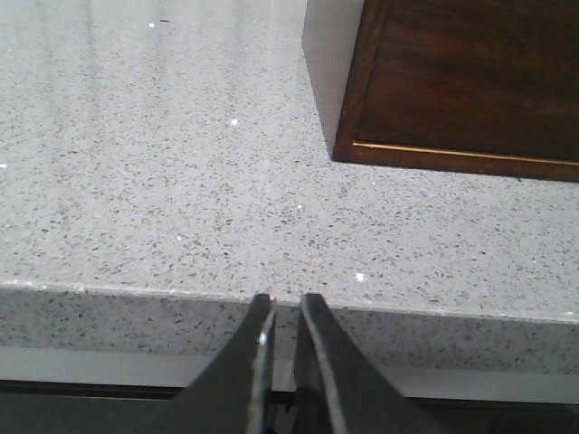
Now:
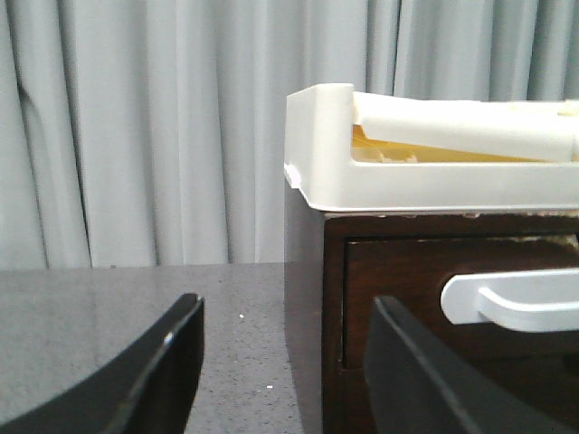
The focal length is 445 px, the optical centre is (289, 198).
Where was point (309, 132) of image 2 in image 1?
out of view
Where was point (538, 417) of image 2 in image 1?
on the gripper
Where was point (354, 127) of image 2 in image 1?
out of view
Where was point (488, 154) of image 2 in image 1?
out of view
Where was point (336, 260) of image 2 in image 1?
out of view
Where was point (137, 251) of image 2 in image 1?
out of view
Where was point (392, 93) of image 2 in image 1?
out of view
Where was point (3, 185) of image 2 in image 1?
out of view
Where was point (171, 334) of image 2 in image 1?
on the gripper
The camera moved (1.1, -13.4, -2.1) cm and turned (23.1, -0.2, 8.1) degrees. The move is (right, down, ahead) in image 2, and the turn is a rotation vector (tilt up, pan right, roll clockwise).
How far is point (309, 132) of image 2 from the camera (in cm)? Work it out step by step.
Match in image 1: out of view, so can't triangulate
Depth by eye ≈ 27.5 cm
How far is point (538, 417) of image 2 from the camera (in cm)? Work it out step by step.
Match in image 1: it moves with the camera, so can't triangulate
Depth by eye ≈ 6.7 cm
